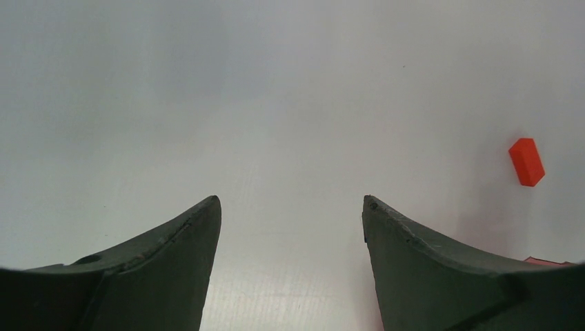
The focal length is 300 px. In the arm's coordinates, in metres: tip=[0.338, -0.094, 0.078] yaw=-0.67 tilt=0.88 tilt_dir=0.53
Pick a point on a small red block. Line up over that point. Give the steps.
Small red block: at (523, 152)
Going straight down, the gripper lands at: (253, 184)
Offset right in the image ≈ 0.294 m
Offset up in the image ≈ 0.017 m
Image right, in the arm's axes = (cos(yaw), sin(yaw)) = (cos(-0.67), sin(-0.67)) = (0.784, -0.621)
Image up, in the arm's axes = (-sin(yaw), cos(yaw)) = (0.621, 0.784)
Move = offset right * image right + offset up * image up = 0.294 * (0.784, -0.621) + 0.017 * (0.621, 0.784) = (0.241, -0.169) m
Target = tip + move = (0.338, -0.094) + (0.241, -0.169) = (0.579, -0.263) m
Distance to move = sqrt(0.241^2 + (-0.169)^2) = 0.294 m
Lined up to begin with (within 0.02 m)? 0.294 >= 0.02, so no
